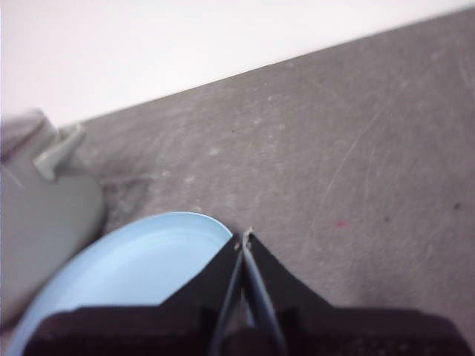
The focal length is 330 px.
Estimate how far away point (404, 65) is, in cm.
50.2
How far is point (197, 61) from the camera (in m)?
0.743
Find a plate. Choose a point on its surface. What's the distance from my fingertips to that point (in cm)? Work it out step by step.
Where the fingertips would meet: pixel (243, 241), depth ≈ 13.4 cm
Plate: pixel (141, 262), depth ≈ 32.9 cm
Forward = object depth − fingertip depth = 32.9 − 13.4 = 19.5 cm
Right of the fingertips ≈ -10.0 cm
Down from the fingertips ≈ 5.8 cm
Straight-line distance = √(forward² + right² + down²) = √(19.5² + (-10.0)² + 5.8²) = 22.7 cm
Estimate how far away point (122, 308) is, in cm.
5.7
